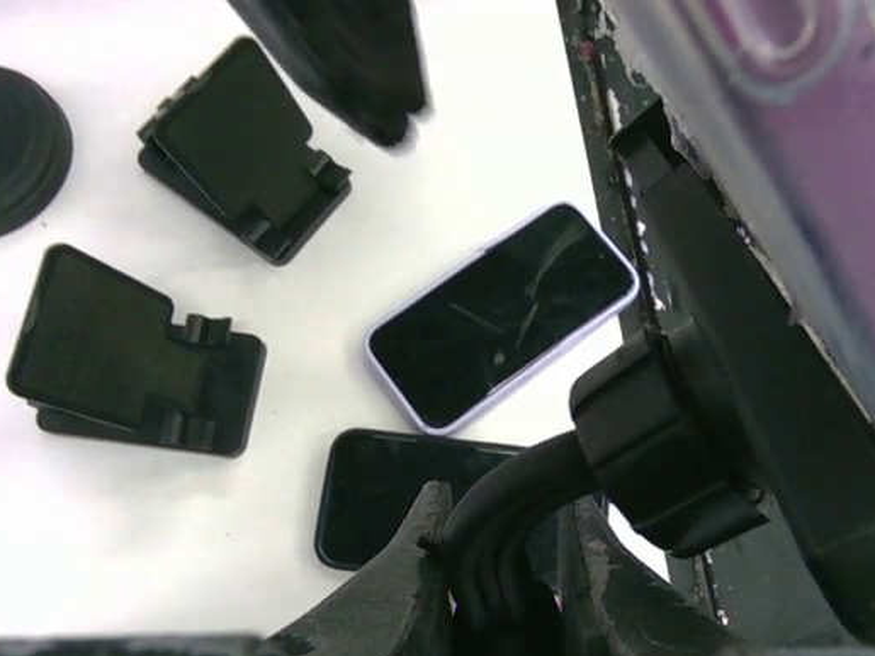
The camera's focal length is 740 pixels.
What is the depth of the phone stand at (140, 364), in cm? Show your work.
Real size ≈ 12.1 cm
Opposite edges: (23, 328), (255, 399)
Size in the image = √((255 − 23)² + (399 − 328)²) = 243 px
Depth = focal length × real size ÷ size in the image = 740 × 12.1 ÷ 243 = 36.8 cm
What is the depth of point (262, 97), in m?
0.366
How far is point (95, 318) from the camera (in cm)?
32.4
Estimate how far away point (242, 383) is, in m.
0.401
